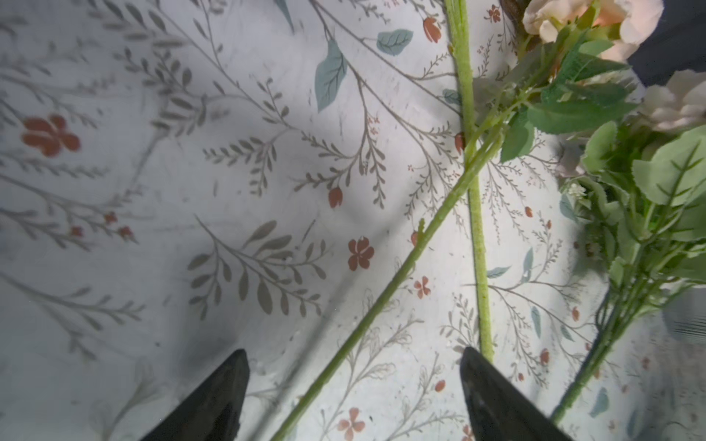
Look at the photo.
- Moving forward 21cm along where it's aimed, does the hand stay short of the white-bloomed flower at (638,14)?
- No
- Along the gripper's pointing direction, would the bouquet at (638,193) lie beyond a 22cm advance?
- No
- side-to-side offset of the bouquet at (638,193) from fingertips
- 20.2cm to the right
- Report fingertip-to-stem at (459,25) range.
- Roughly 20.5cm
- So is the white-bloomed flower at (638,14) left of the fingers, or right of them?
- Right
- vertical distance from gripper axis to the bouquet at (638,193) (gripper frame)?
- 2.5cm up
- In the image, to point at the white-bloomed flower at (638,14), up or down for the end effector?
- Up
